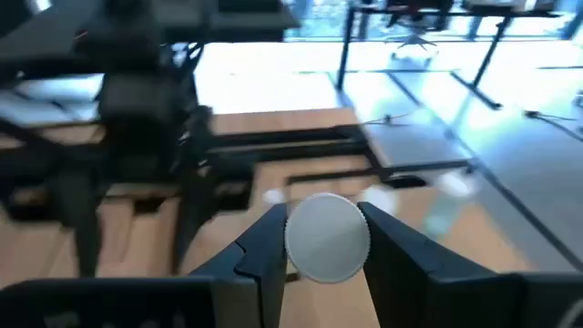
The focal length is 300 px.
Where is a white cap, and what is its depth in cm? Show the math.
Location: (326, 227)
Opposite edges: (327, 193), (327, 282)
Size in the image = 282 − 193 = 89 px
True size ≈ 2.6 cm
Distance from the camera = focal length × true size / size in the image = 300 × 2.6 / 89 = 8.8 cm
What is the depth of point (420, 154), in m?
2.023
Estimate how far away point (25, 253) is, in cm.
38.9
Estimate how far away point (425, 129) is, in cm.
227.7
